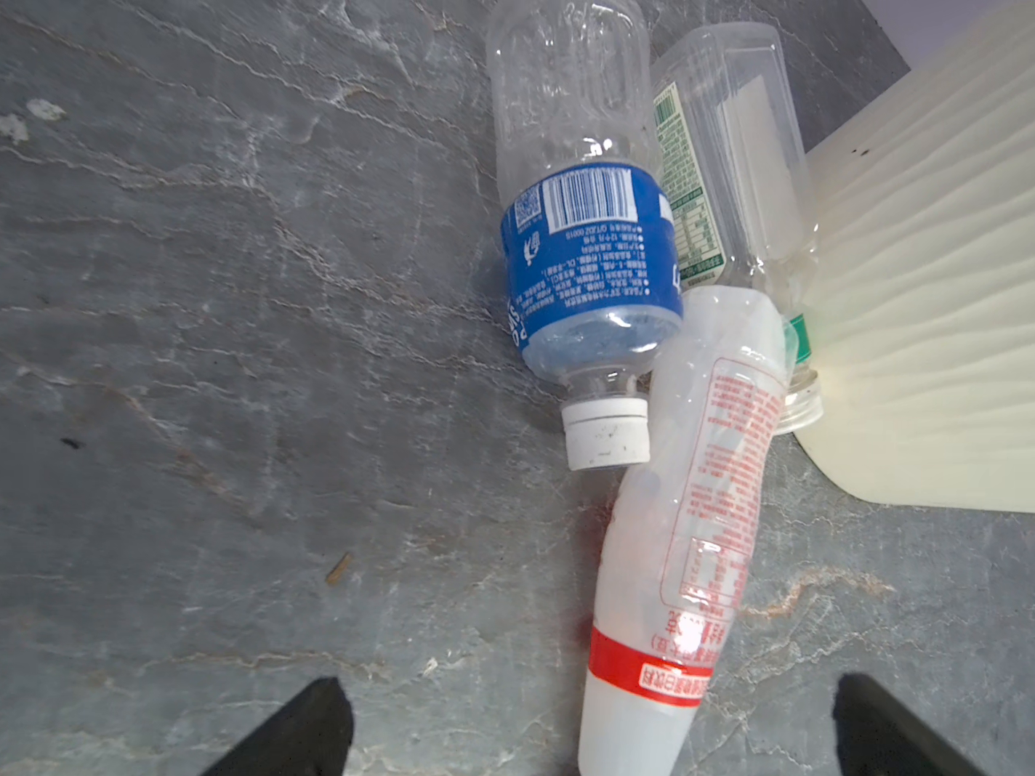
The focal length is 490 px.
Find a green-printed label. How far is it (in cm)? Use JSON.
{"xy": [695, 225], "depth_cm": 21.5}
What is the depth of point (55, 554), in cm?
12.9
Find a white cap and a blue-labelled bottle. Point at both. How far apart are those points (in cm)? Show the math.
White cap: pixel (603, 425), depth: about 16.6 cm
Blue-labelled bottle: pixel (589, 219), depth: about 15.5 cm
Difference in the image plane: about 6.1 cm
Depth difference = 16.6 - 15.5 = 1.1 cm
Total distance = sqrt(difference in the image plane^2 + depth difference^2) = sqrt(6.1^2 + 1.1^2) = 6.2 cm
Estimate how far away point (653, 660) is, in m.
0.17
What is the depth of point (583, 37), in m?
0.17
